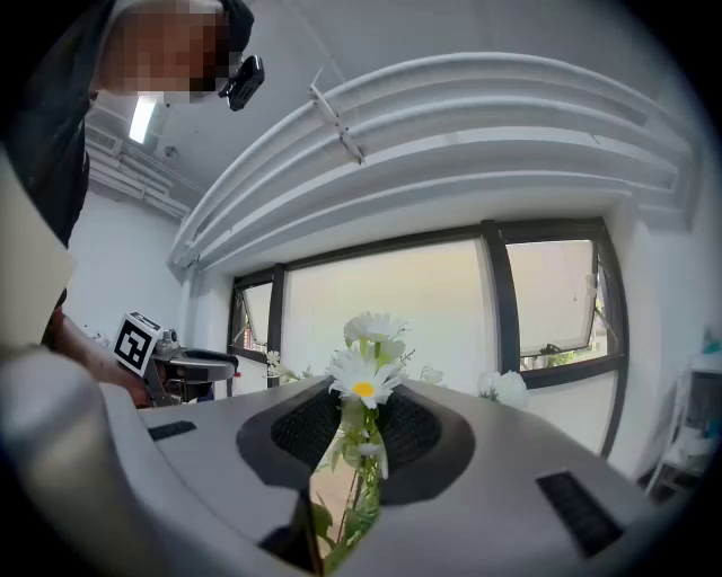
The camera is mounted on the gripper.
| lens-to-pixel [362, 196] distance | 89.2 cm |
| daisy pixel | [363, 381] |
